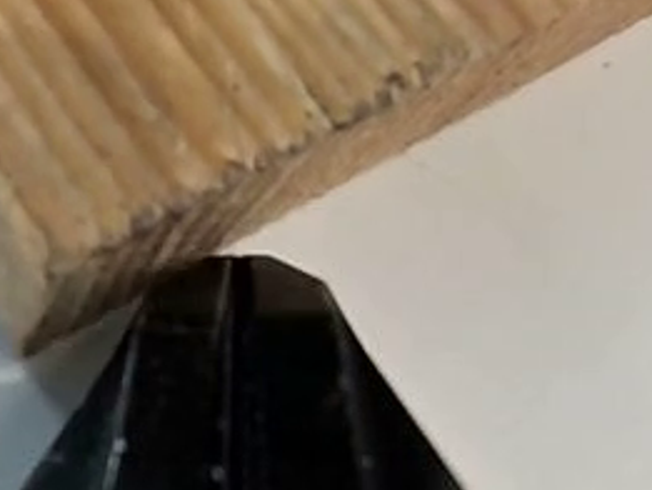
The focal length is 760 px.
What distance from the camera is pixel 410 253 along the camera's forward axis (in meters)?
0.108

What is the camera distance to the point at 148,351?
7.3 centimetres

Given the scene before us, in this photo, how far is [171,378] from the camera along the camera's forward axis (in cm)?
6.9

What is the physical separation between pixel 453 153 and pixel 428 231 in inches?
0.55

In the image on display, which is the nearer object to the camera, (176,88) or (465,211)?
(176,88)

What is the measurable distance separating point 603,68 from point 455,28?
0.046 m

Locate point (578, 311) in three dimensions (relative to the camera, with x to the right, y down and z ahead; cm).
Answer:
(3.7, 1.0, 11.5)

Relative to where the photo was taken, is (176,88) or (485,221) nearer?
(176,88)

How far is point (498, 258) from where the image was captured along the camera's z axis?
0.370 ft

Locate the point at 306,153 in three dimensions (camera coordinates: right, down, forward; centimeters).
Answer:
(-0.2, -1.0, 8.5)

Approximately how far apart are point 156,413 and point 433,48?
0.055 m

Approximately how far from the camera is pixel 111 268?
7.8cm

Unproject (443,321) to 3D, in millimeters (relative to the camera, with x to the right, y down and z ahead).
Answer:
(16, 11, 107)

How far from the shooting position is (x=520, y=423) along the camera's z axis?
107 mm

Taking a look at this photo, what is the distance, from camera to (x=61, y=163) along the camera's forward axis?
7.2cm

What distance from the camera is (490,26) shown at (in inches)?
3.82

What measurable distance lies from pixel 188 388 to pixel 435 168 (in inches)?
2.33

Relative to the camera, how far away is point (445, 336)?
0.106 m

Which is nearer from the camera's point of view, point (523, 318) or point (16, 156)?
point (16, 156)
